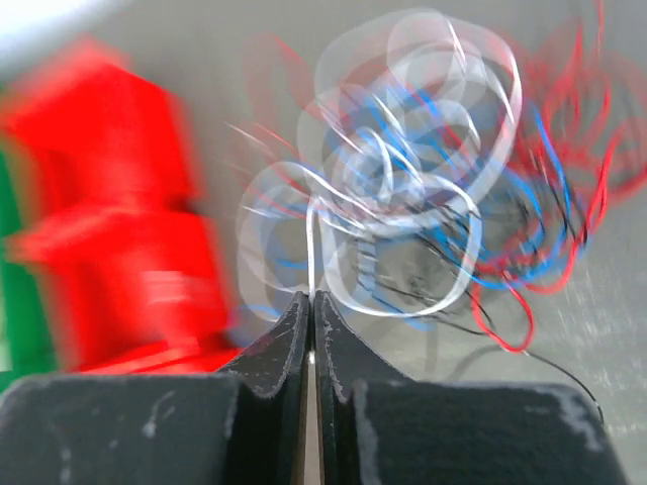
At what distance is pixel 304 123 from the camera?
1.096 feet

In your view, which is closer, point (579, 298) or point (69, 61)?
point (579, 298)

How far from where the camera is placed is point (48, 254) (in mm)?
344

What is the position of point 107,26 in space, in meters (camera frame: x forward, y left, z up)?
(0.417, 0.230, 0.234)

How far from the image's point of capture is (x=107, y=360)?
15.03 inches

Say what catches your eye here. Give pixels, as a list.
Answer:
- cables (404,193)

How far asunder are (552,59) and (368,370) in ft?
0.934

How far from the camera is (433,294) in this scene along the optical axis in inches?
11.64

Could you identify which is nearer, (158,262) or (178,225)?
(158,262)

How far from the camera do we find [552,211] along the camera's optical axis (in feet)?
0.877

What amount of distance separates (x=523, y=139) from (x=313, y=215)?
16.5 centimetres

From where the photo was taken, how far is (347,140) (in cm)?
32.0

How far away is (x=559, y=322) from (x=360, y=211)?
16.1 cm

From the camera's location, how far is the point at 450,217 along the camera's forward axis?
291mm

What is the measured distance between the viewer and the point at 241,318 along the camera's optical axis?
357 mm

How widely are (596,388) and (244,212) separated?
0.297 meters

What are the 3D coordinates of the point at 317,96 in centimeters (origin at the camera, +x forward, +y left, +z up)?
(33.0, 0.5, 12.5)

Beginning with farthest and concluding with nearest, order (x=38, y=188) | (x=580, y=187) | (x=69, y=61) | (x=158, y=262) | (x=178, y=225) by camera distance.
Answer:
(x=69, y=61) → (x=38, y=188) → (x=178, y=225) → (x=158, y=262) → (x=580, y=187)
